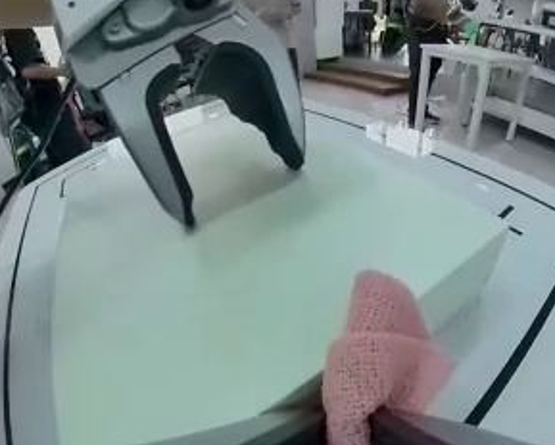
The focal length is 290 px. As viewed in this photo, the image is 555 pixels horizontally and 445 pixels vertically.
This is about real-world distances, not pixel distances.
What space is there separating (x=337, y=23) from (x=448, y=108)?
2.680 meters

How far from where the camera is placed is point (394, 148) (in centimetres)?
36.2

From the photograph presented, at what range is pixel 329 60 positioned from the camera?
4.559 m

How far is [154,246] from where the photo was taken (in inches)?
7.15

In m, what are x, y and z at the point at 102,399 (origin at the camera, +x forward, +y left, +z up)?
(0.114, 0.084, -0.076)

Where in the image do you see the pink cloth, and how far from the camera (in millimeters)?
(358, 407), 81 millimeters

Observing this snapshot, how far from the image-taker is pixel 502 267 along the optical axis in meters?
0.178

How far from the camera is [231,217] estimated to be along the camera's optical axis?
187 millimetres

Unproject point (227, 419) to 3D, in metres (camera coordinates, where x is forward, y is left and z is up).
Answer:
(0.103, 0.023, -0.077)

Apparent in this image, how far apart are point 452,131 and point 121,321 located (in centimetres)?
288.0

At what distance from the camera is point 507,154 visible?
6.168 feet

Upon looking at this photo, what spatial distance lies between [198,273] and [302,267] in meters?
0.055

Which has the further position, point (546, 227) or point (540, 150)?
point (540, 150)

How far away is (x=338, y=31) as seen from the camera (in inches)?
173.94

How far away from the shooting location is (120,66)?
0.150 m

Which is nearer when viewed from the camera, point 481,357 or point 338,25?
point 481,357

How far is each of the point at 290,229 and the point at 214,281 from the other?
0.168ft

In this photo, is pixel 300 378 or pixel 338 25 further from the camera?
pixel 338 25
